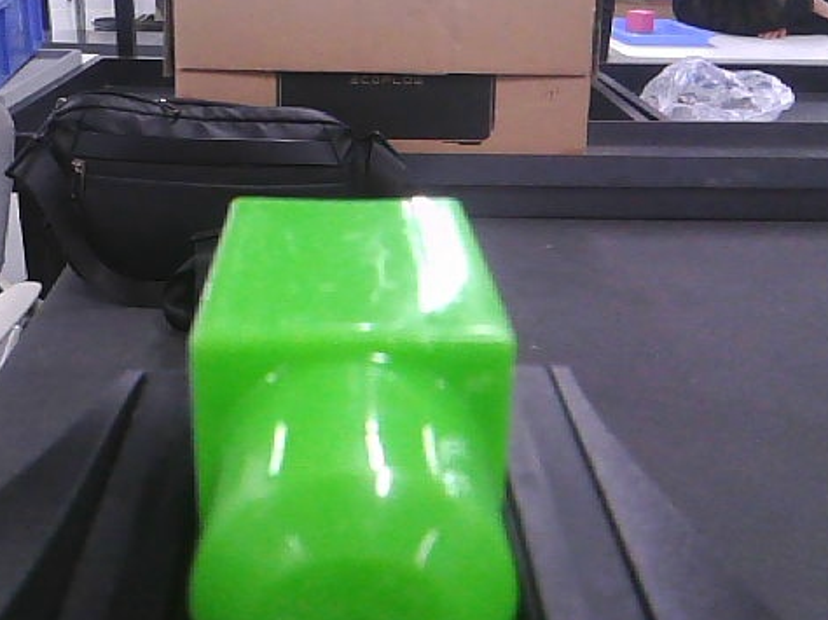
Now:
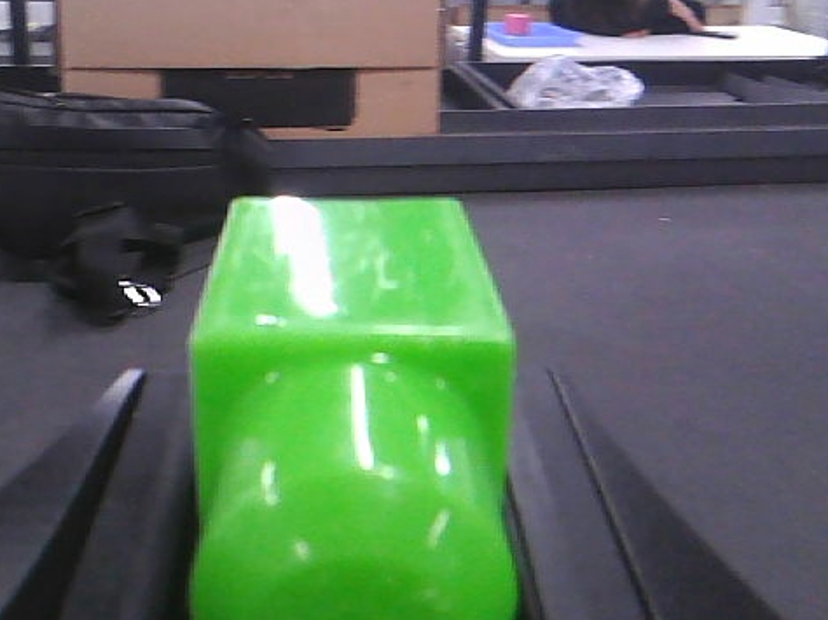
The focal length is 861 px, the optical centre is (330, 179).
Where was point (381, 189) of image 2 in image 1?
[518, 210]
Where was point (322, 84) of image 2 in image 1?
[456, 92]
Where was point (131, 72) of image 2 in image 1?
[247, 74]
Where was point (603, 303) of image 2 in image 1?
[802, 365]
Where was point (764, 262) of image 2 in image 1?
out of view
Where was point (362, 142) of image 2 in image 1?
[500, 158]
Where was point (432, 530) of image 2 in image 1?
moved
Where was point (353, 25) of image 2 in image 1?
[494, 27]
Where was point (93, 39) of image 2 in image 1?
[206, 37]
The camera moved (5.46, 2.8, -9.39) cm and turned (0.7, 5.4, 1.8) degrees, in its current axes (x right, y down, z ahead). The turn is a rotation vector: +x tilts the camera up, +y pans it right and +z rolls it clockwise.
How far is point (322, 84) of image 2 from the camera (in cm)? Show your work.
In image 1: (456, 92)
Lens distortion: small
Without the rotation = (456, 92) rotated by (-0.7, -5.4, -1.8) degrees = (371, 101)
Parallax in x = 371 - 322 = 49 px
Pixels from centre = 371 - 330 = 41 px
Depth = (focal length * move right - pixels from centre * move ahead) / parallax = (861 * 5.46 - 41 * (-9.39)) / 49 = (4701.06 - (-384.99)) / 49 = 5086.05 / 49 = 103.8 cm
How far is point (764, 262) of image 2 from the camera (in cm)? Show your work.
In image 1: out of view, so can't triangulate
Estimated depth: about 90.2 cm
